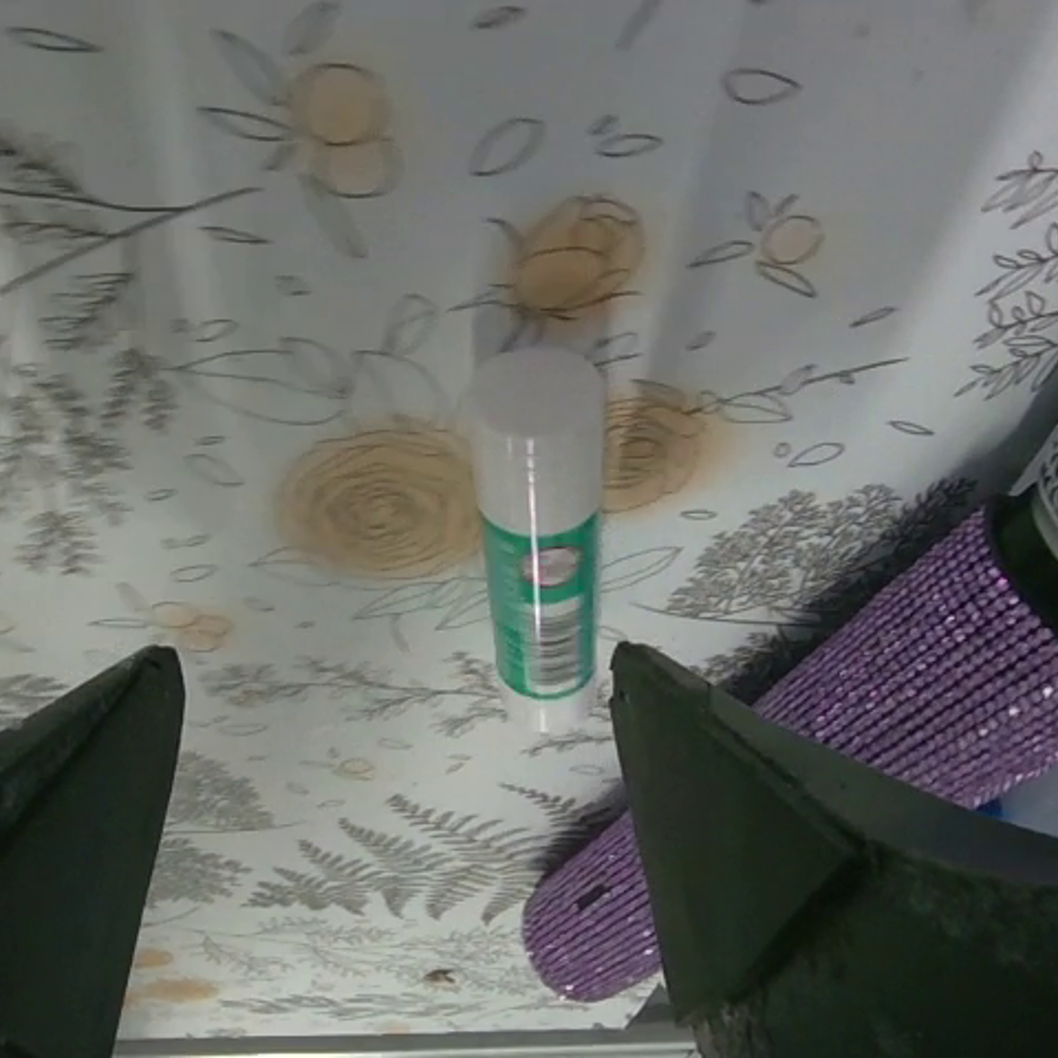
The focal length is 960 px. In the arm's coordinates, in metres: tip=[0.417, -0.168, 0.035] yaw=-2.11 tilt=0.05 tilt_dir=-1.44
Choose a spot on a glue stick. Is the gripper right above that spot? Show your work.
Glue stick: pixel (536, 391)
Where the gripper would land: (388, 514)
Gap right in the image ≈ 0.023 m
Gap up in the image ≈ 0.034 m
Image right, in the arm's axes = (cos(yaw), sin(yaw)) = (cos(-2.11), sin(-2.11)) = (-0.513, -0.858)
Image up, in the arm's axes = (-sin(yaw), cos(yaw)) = (0.858, -0.513)
Move = gap right * image right + gap up * image up = 0.023 * (-0.513, -0.858) + 0.034 * (0.858, -0.513) = (0.017, -0.037) m
Goal = tip + move = (0.417, -0.168) + (0.017, -0.037) = (0.434, -0.205) m
Length of the move = sqrt(0.017^2 + (-0.037)^2) = 0.041 m
Lined up (within 0.02 m)? 0.041 >= 0.02, so no
